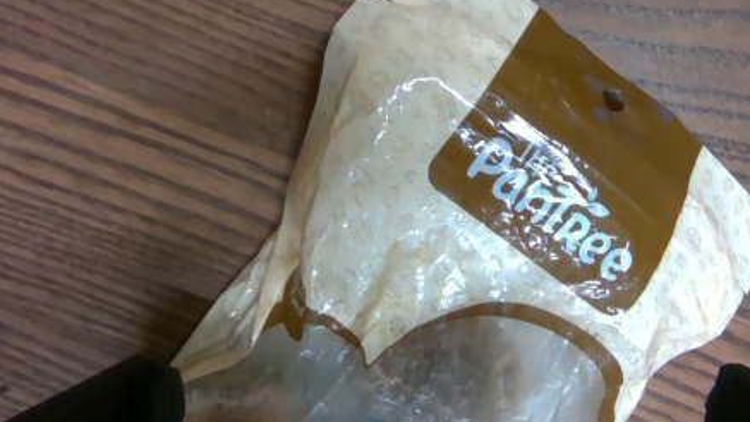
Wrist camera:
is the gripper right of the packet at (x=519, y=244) No
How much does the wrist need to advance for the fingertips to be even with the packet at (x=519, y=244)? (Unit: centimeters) About 6.0 centimeters.
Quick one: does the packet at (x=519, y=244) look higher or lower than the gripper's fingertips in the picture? Higher.
